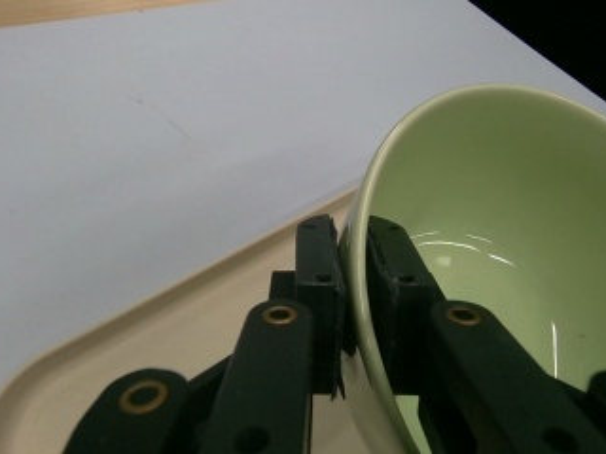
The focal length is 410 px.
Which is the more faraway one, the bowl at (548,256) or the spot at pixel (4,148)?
the spot at pixel (4,148)
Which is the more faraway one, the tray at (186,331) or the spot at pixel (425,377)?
the tray at (186,331)
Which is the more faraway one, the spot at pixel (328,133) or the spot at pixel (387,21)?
the spot at pixel (387,21)
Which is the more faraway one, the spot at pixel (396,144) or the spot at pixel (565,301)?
the spot at pixel (565,301)
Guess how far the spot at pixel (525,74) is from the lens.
roughly 436 millimeters
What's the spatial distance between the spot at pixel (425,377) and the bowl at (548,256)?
roughly 94 millimeters
